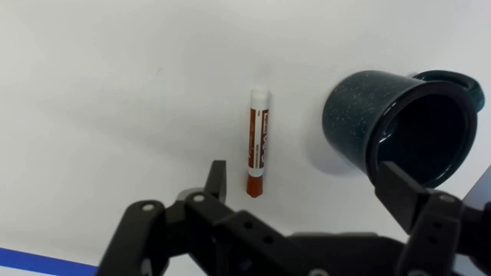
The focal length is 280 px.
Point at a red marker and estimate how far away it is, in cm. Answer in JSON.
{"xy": [259, 94], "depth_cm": 27.2}
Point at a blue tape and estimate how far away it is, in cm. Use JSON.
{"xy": [19, 260], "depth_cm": 29.6}
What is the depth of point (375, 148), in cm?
22.2
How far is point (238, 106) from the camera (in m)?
0.279
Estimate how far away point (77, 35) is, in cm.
22.8
